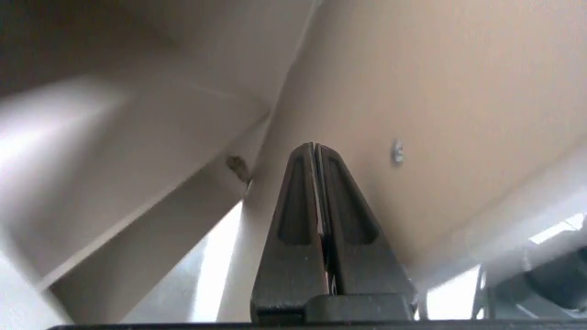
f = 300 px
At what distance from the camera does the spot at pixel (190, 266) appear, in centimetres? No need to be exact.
From the lens, the spot at pixel (190, 266) is about 65 cm away.
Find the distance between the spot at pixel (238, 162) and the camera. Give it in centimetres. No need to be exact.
In this image, the depth of the spot at pixel (238, 162) is roughly 57 cm.
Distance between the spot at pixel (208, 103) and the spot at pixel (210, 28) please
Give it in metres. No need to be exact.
Measured point to point, the spot at pixel (208, 103) and the spot at pixel (210, 28) are 0.12 m apart.
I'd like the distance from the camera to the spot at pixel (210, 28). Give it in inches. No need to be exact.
Along the camera's viewing axis, the spot at pixel (210, 28) is 18 in out.
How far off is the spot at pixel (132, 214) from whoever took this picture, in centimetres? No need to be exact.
In this image, the depth of the spot at pixel (132, 214) is roughly 30 cm.
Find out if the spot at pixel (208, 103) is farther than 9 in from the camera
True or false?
true
